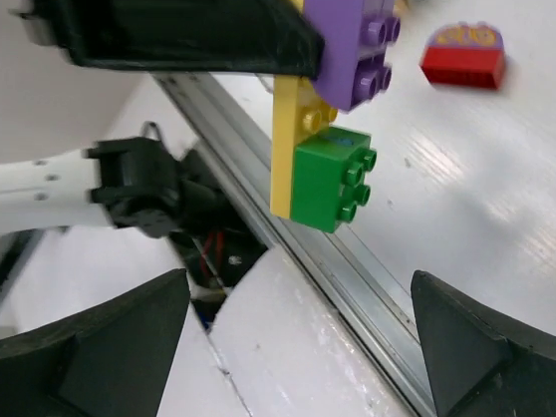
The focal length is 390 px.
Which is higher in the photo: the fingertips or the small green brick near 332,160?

the small green brick near 332,160

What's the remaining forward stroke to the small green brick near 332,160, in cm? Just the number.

2.5

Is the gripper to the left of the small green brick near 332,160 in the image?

yes

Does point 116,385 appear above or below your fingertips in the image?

below

